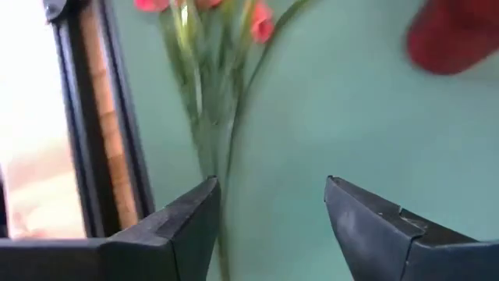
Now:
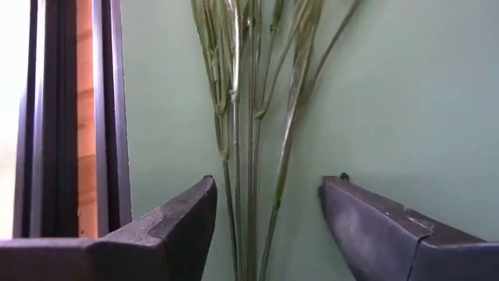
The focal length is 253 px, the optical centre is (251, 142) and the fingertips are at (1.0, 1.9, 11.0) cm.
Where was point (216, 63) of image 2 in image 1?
[187, 94]
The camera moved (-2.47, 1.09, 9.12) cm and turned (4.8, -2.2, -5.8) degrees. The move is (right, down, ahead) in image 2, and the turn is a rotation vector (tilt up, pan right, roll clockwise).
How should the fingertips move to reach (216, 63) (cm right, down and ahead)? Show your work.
Same point in image 1: (187, 94)
Lens distortion: small
Corrected for the turn = (187, 94) rotated by (-4.8, 2.2, 5.8) degrees = (202, 110)
Parallax in y = 110 - 63 = 47 px
Pixels from centre = 110 - 142 = -32 px
Depth = (focal length * move down - pixels from centre * move ahead) / parallax = (253 * 1.09 - (-32) * 9.12) / 47 = (275.77 - (-291.84)) / 47 = 567.61 / 47 = 12.1 cm
Right of the camera = (x - centre x) * depth / focal length = (216 - 251) * 12.1 / 253 = -1.7 cm
Down from the camera = (y - centre y) * depth / focal length = (63 - 142) * 12.1 / 253 = -3.8 cm
From the fingertips = (right, down, depth) - fingertips = (-1.7, -3.8, 12.1) - (1.0, 1.9, 11.0) = (-2.7, -5.7, 1.1) cm
Between the fingers? no
